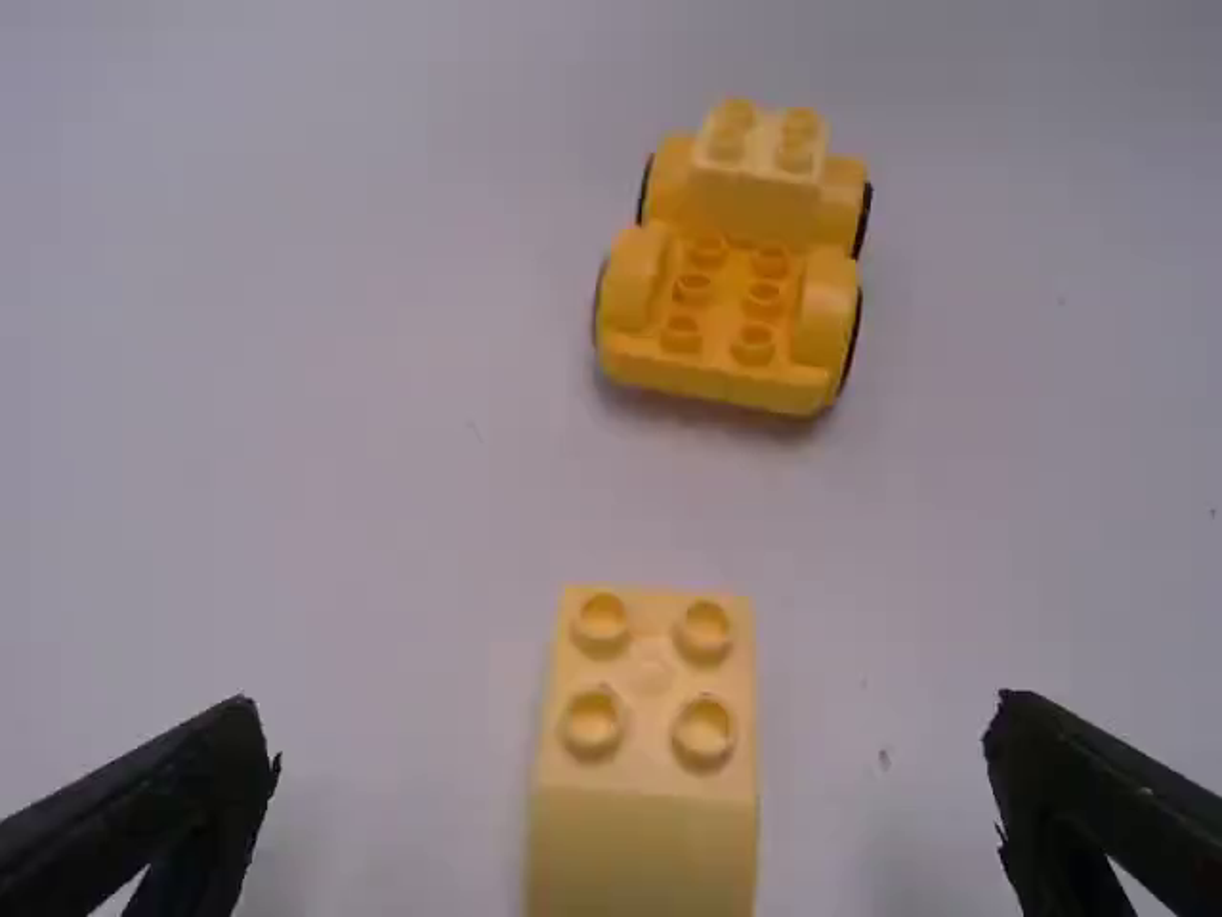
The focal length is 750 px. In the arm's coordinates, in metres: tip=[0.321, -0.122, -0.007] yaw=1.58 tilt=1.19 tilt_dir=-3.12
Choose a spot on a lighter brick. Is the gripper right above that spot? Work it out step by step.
Lighter brick: at (758, 165)
Spot straight below the gripper: (635, 770)
Offset right in the picture ≈ 0.031 m
Offset up in the picture ≈ 0.134 m
Picture right, in the arm's axes = (cos(yaw), sin(yaw)) = (cos(1.58), sin(1.58)) = (-0.009, 1.000)
Picture up, in the arm's axes = (-sin(yaw), cos(yaw)) = (-1.000, -0.009)
Move = offset right * picture right + offset up * picture up = 0.031 * (-0.009, 1.000) + 0.134 * (-1.000, -0.009) = (-0.134, 0.030) m
Target = tip + move = (0.321, -0.122) + (-0.134, 0.030) = (0.187, -0.092) m
Length of the move = sqrt((-0.134)^2 + 0.030^2) = 0.137 m
Lined up (within 0.02 m)? 0.137 >= 0.02, so no
